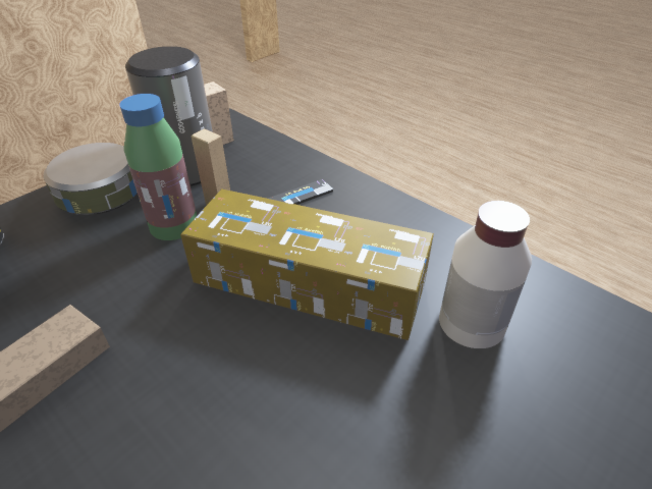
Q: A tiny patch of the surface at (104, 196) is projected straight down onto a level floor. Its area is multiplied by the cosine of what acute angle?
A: 90 deg
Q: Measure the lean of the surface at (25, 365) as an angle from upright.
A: 90 deg
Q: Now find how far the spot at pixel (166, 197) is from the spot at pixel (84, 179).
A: 0.101 m
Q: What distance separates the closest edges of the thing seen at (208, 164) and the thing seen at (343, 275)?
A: 0.035 m
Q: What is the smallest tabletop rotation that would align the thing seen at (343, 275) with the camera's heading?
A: 70 deg
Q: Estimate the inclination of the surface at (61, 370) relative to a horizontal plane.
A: 90 deg
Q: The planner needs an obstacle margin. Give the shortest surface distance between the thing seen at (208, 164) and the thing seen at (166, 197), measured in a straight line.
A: 0.016 m
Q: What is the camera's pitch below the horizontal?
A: 41 deg
